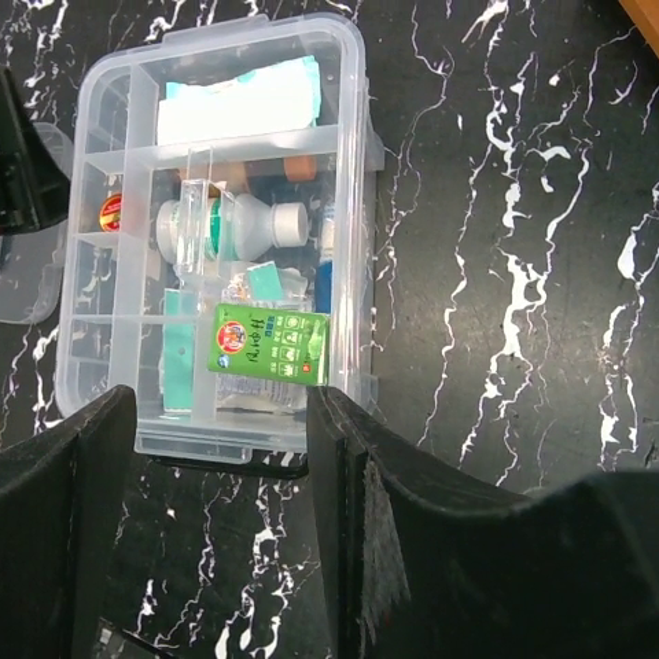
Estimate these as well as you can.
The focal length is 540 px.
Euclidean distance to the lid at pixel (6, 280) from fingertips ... 391 mm
